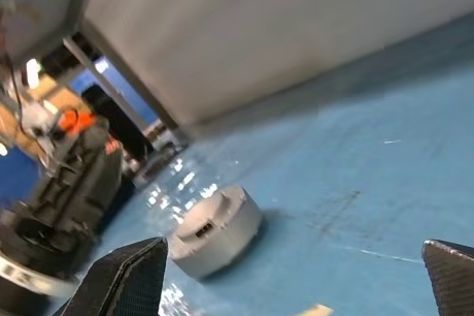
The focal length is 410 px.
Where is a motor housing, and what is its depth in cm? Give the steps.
Pixel: (216, 229)
Opposite edges: (179, 267), (249, 197)
Apparent span = √((249 − 179)² + (267 − 197)²) = 99 px
Real span ≈ 9.2 cm
Depth = focal length × real span ÷ apparent span = 410 × 9.2 ÷ 99 = 38.1 cm
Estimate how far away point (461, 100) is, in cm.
33.9
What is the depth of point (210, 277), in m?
0.396
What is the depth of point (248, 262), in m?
0.370
